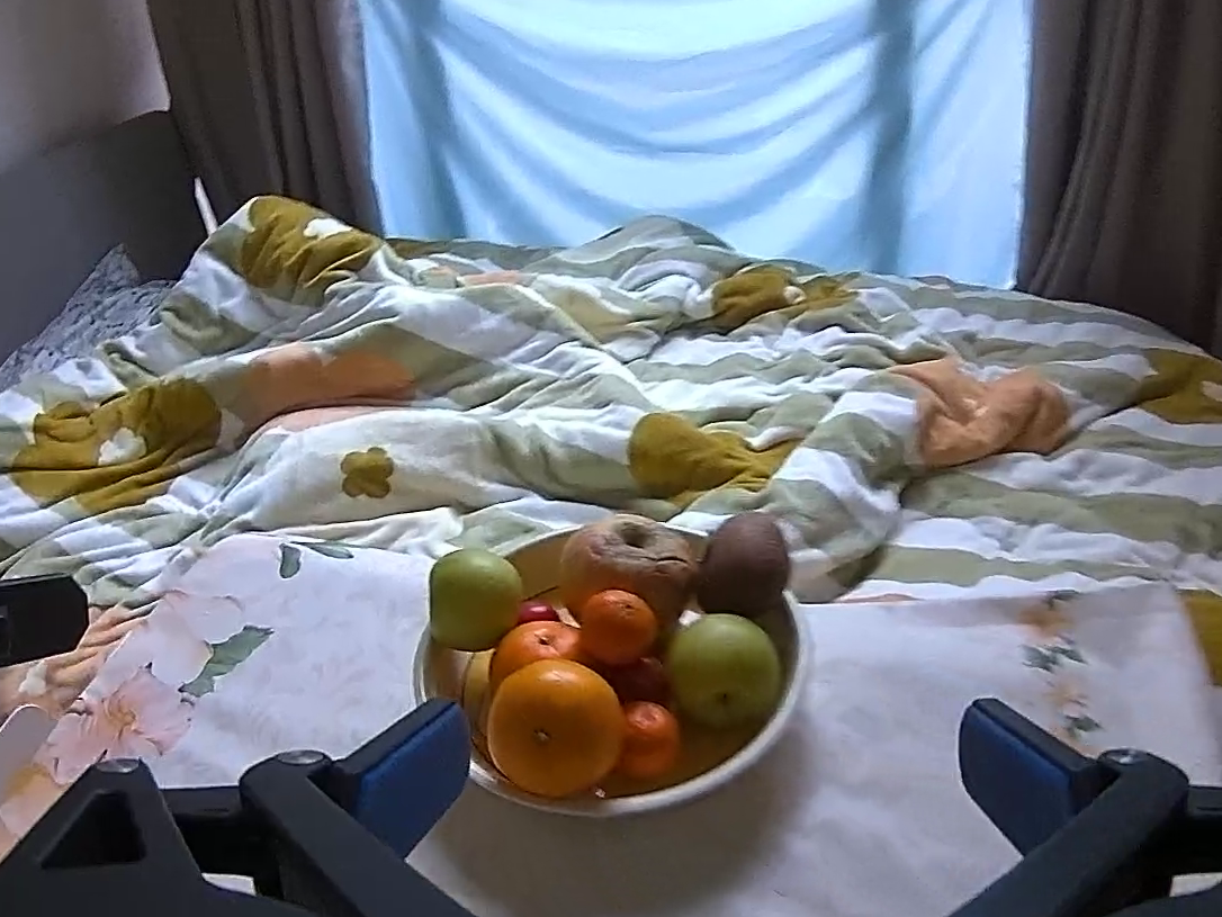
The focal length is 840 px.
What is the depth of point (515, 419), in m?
0.914
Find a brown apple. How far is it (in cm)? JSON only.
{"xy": [625, 553], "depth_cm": 41.1}
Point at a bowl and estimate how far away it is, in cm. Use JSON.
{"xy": [711, 755], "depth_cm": 37.6}
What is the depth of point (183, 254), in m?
1.435
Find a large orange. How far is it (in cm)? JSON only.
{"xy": [556, 715], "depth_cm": 32.6}
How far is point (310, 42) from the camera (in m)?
1.252
